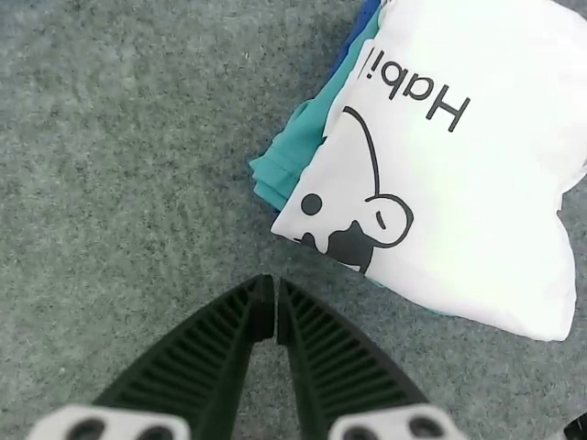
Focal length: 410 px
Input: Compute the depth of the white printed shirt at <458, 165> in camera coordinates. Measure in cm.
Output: 20.4
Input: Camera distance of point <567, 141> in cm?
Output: 21.1
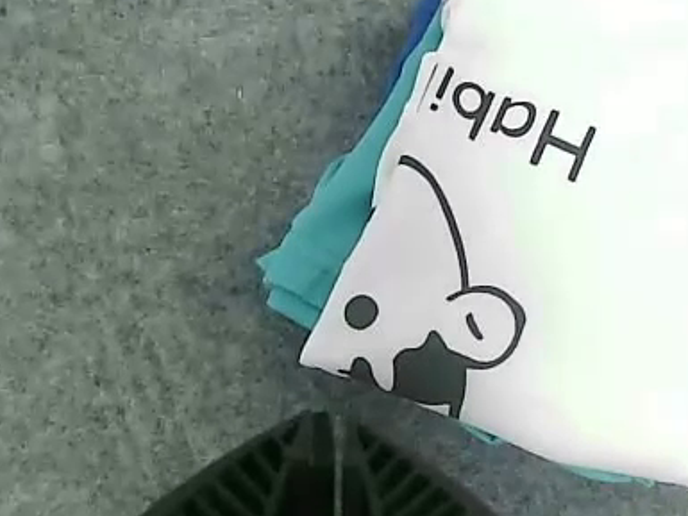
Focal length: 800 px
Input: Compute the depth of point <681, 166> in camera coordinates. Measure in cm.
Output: 25.4
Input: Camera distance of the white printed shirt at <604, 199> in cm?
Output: 25.1
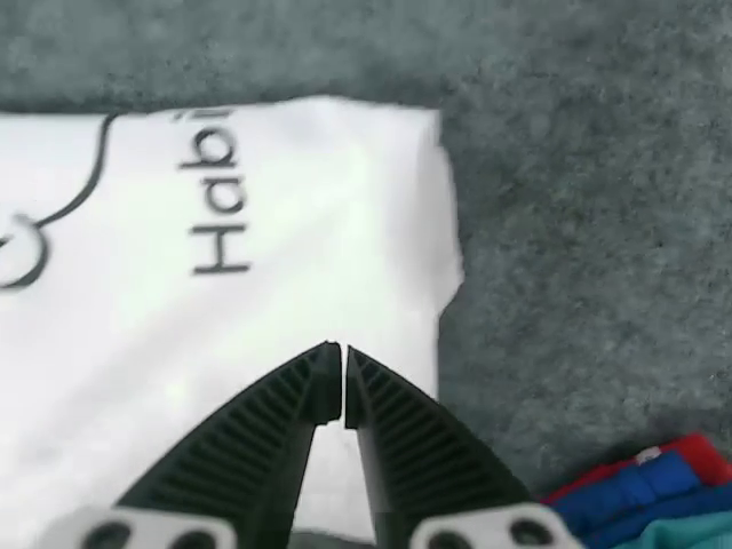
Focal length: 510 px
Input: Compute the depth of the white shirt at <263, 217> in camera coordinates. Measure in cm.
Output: 18.2
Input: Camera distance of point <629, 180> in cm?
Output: 19.2
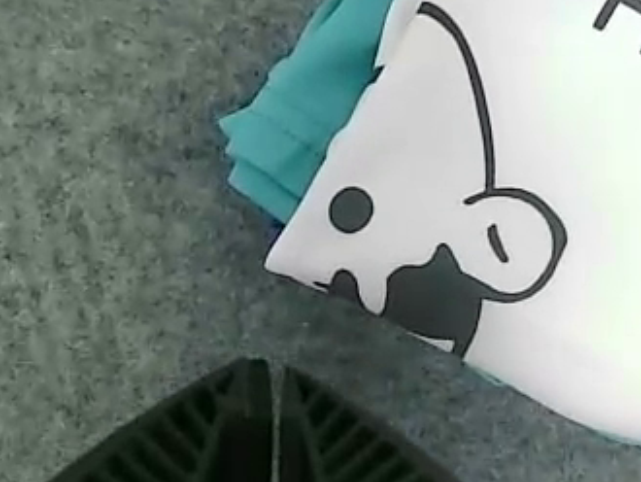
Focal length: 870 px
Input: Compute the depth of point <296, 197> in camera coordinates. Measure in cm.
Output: 21.4
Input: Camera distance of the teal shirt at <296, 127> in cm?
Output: 21.5
